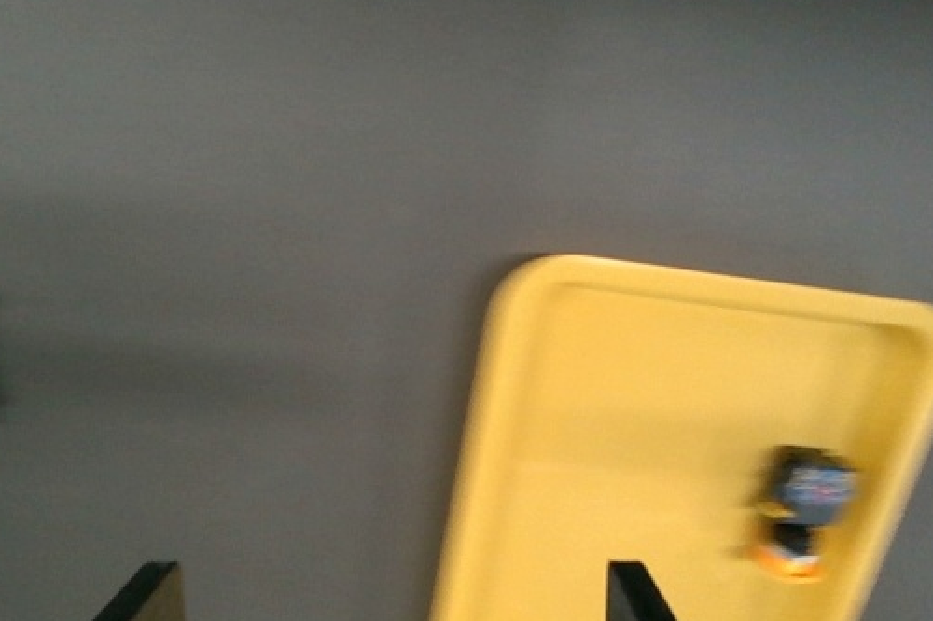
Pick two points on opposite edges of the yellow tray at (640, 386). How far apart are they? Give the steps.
True size ≈ 26.7 cm
Edge pixels: (458, 480), (881, 556)
Size in pixels = √((881 − 458)² + (556 − 480)²) = 430 px
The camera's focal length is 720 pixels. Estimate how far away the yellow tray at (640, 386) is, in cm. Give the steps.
Depth = focal length × true size ÷ size in pixels = 720 × 26.7 ÷ 430 = 44.7 cm
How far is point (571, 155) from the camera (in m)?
0.383
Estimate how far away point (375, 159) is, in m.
0.378
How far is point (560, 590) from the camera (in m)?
0.469
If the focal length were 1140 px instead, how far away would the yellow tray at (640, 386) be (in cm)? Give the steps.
Depth = focal length × true size ÷ size in pixels = 1140 × 26.7 ÷ 430 = 70.8 cm
